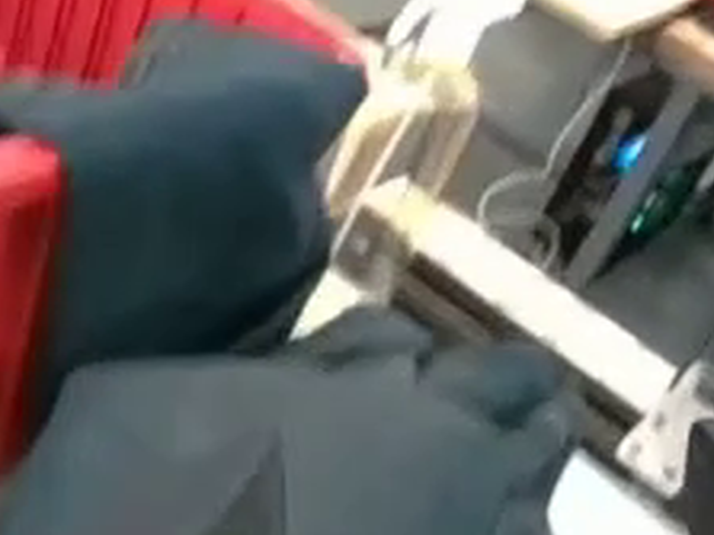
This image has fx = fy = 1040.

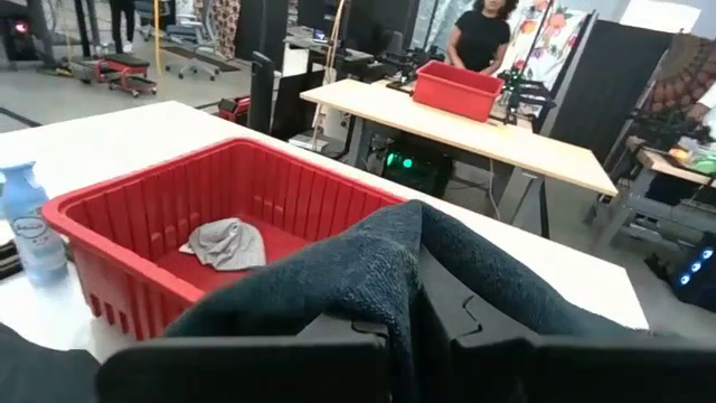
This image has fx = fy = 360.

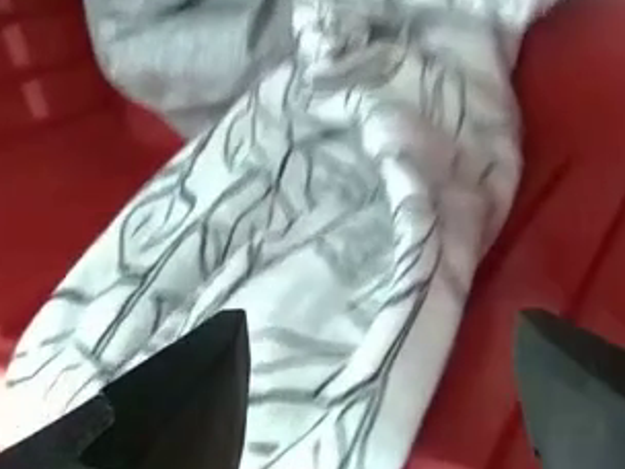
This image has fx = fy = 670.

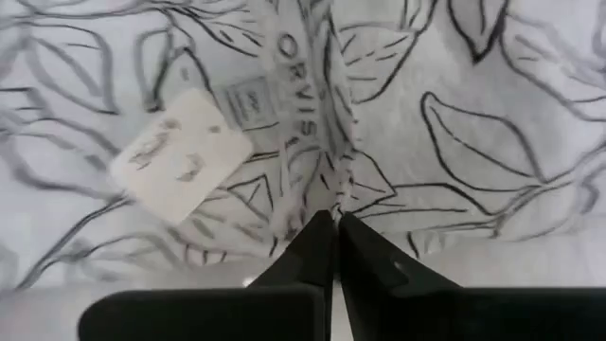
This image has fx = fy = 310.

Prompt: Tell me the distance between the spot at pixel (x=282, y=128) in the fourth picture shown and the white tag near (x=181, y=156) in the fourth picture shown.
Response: Approx. 4.5 centimeters

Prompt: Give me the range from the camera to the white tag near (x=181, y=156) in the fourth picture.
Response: Approx. 13.0 centimeters

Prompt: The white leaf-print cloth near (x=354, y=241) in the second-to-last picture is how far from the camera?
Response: Approx. 18.9 centimeters

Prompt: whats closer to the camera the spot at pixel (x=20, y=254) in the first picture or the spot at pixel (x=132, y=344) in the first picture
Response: The spot at pixel (x=20, y=254) in the first picture

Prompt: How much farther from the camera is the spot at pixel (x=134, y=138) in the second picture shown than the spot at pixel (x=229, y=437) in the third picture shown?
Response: 107.0 centimeters

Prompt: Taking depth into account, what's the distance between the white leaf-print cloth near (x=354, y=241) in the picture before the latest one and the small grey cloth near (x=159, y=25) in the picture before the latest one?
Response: Approx. 19.3 centimeters

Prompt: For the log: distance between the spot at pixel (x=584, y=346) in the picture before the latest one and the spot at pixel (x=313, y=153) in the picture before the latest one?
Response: Approx. 16.0 centimeters

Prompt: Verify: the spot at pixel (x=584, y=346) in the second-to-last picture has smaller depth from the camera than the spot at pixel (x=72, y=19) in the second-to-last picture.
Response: Yep

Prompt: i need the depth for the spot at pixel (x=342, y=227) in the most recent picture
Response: Approx. 9.1 centimeters

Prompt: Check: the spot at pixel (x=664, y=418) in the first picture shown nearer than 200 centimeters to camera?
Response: Yep

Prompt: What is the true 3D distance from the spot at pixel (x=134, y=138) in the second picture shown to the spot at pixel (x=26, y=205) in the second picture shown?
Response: Approx. 65.6 centimeters

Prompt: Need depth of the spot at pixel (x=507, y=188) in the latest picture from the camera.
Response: Approx. 13.2 centimeters

